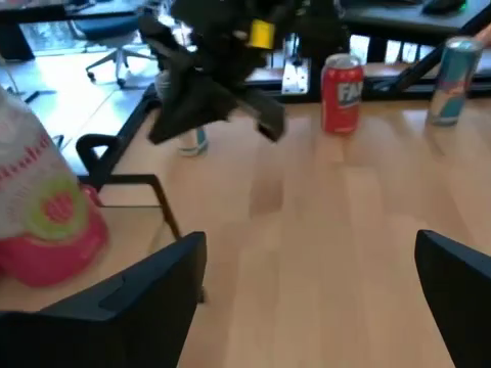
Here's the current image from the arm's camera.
the red can left/right of gripper - right
Wrist-cam up/down from the gripper's centerline toward the red can - up
fingertip approach distance the red can - 17.1 in
